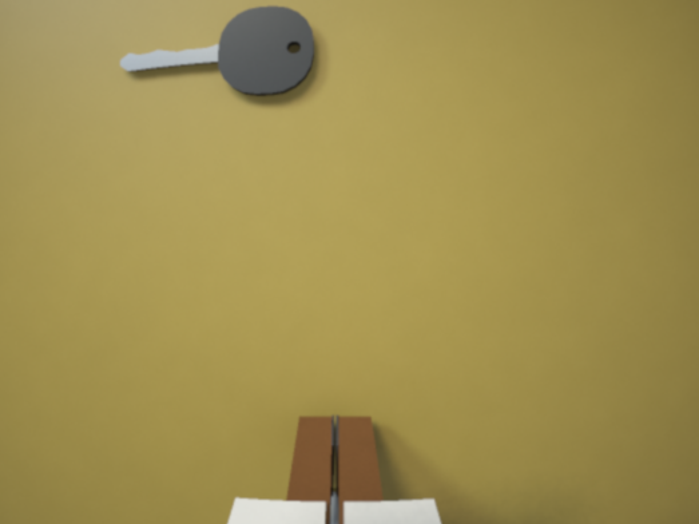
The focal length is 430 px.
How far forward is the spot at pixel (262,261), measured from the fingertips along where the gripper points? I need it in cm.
~0.6 cm

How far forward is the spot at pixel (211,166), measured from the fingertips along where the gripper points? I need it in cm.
~0.7 cm

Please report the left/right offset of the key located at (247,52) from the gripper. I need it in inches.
left: 1.0 in

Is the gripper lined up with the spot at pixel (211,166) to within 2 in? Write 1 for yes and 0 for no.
0

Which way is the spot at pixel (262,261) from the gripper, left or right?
left

